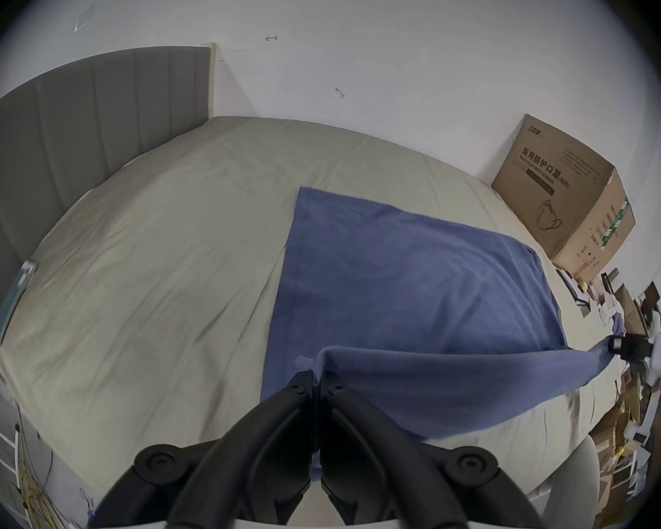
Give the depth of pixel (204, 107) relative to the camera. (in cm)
70.9
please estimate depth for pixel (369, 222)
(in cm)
36.9
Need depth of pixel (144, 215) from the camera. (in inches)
10.8
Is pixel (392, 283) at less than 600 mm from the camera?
Yep.
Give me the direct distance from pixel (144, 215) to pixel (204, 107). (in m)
0.783
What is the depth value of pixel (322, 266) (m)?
0.277
